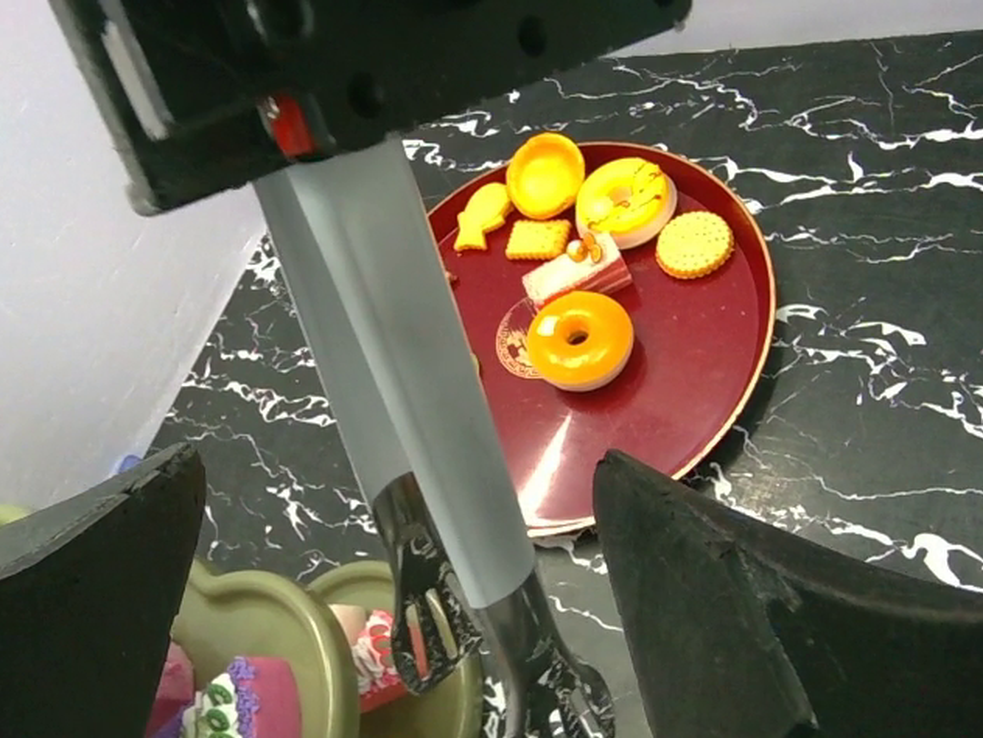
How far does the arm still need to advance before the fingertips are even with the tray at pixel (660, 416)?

Close to 16.7 cm.

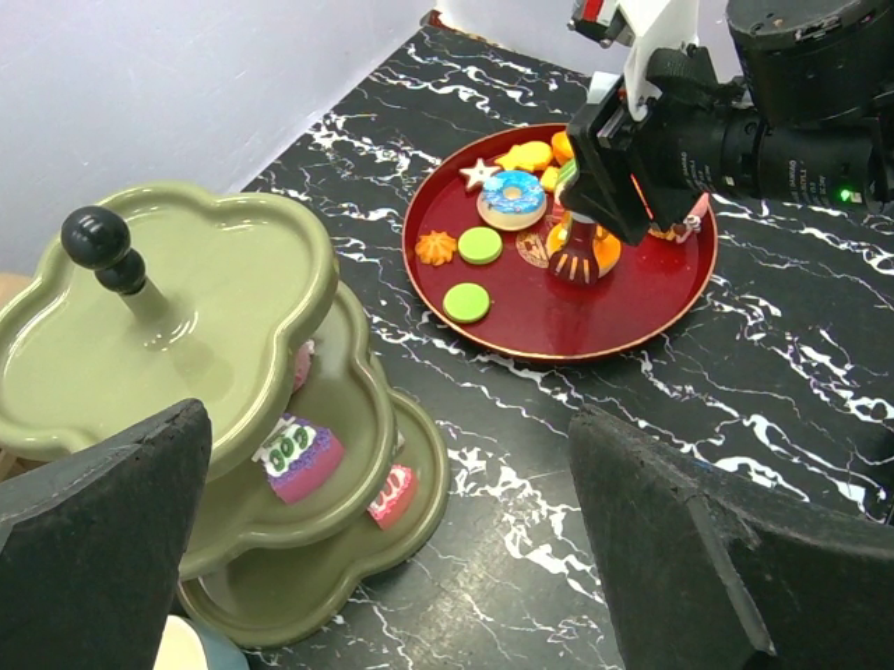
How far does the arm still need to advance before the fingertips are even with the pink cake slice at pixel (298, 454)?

Close to 9.6 cm.

